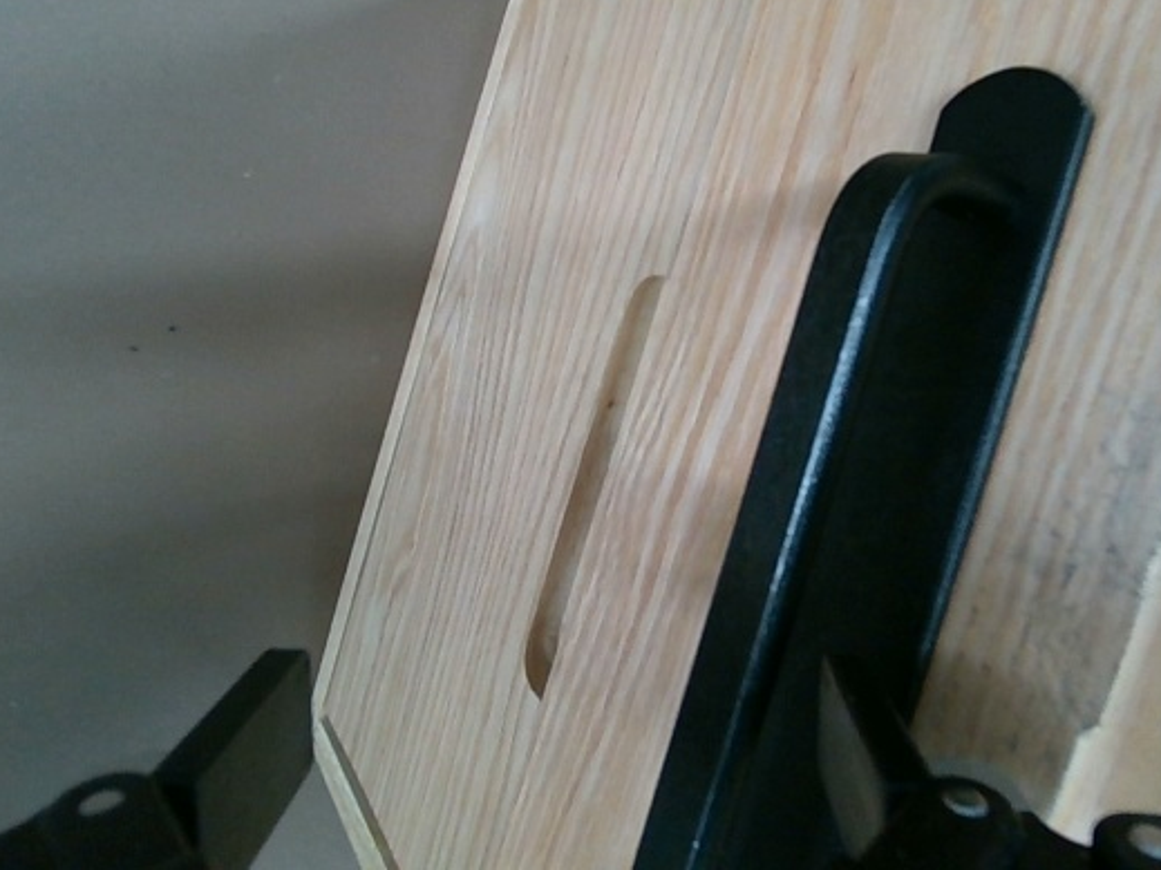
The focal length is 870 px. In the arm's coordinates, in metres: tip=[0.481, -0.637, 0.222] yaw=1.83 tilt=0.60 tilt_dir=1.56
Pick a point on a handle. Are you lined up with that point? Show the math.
Handle: pixel (862, 470)
Where the gripper would land if lowered vertically: (283, 342)
Gap right in the image ≈ 0.032 m
Gap up in the image ≈ 0.039 m (as if seen from straight overhead; perspective puts the point's pixel below the landing spot)
Image right, in the arm's axes = (cos(yaw), sin(yaw)) = (cos(1.83), sin(1.83)) = (-0.256, 0.967)
Image up, in the arm's axes = (-sin(yaw), cos(yaw)) = (-0.967, -0.256)
Move = gap right * image right + gap up * image up = 0.032 * (-0.256, 0.967) + 0.039 * (-0.967, -0.256) = (-0.046, 0.021) m
Target = tip + move = (0.481, -0.637) + (-0.046, 0.021) = (0.435, -0.616) m
Length of the move = sqrt((-0.046)^2 + 0.021^2) = 0.051 m
Lined up (within 0.02 m)? 0.051 >= 0.02, so no
